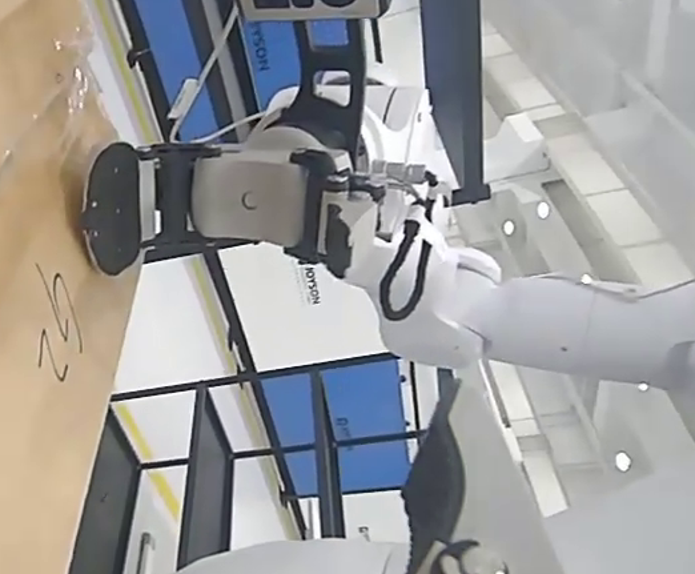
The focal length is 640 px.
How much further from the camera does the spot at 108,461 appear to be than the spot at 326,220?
153.5 centimetres
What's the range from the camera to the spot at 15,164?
22.2 centimetres
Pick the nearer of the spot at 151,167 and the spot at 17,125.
the spot at 17,125
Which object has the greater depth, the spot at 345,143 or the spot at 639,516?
the spot at 639,516
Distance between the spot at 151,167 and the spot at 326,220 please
8.5 centimetres
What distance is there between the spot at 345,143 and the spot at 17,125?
18.6 centimetres
